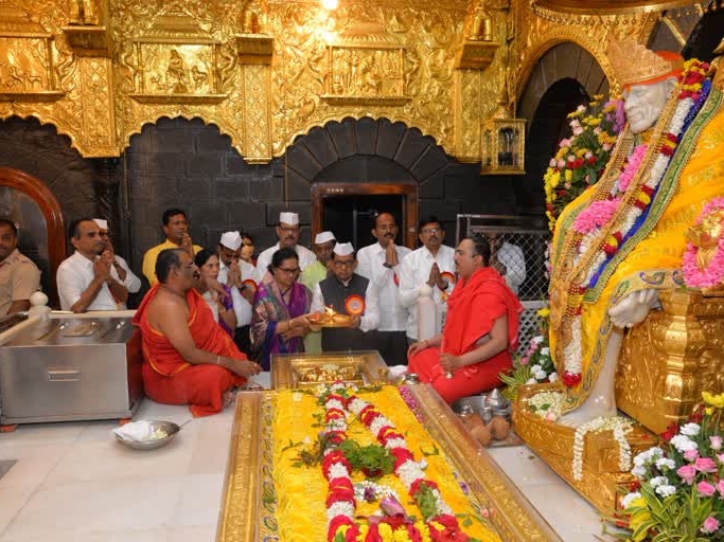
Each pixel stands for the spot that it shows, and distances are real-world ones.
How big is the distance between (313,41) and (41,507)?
6278 millimetres

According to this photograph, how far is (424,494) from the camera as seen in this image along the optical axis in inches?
109

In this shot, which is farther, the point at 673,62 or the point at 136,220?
the point at 136,220

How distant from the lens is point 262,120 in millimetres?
8036

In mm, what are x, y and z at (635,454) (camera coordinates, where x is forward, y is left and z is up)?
(3351, -1474, -991)

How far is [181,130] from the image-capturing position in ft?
26.3

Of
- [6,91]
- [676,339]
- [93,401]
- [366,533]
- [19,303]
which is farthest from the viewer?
[6,91]

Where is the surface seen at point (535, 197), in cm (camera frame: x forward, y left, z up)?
(810, -226, 96)

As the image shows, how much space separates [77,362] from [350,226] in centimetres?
457

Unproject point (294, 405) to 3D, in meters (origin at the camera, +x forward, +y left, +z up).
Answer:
(4.09, 0.44, -0.88)

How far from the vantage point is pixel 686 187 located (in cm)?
349

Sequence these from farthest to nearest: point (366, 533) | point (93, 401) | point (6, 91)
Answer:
1. point (6, 91)
2. point (93, 401)
3. point (366, 533)

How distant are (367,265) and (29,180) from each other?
170 inches

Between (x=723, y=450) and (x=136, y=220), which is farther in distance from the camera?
(x=136, y=220)

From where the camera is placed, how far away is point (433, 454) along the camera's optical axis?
3319 millimetres

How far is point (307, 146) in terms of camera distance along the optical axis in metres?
8.16

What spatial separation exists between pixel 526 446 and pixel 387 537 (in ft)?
6.46

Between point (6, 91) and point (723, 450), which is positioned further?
point (6, 91)

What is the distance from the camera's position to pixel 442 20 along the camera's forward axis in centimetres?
819

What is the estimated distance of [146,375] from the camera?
4984mm

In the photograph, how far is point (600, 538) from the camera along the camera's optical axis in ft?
10.0

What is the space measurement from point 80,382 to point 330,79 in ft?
16.5

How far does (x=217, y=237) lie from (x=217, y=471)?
15.4ft
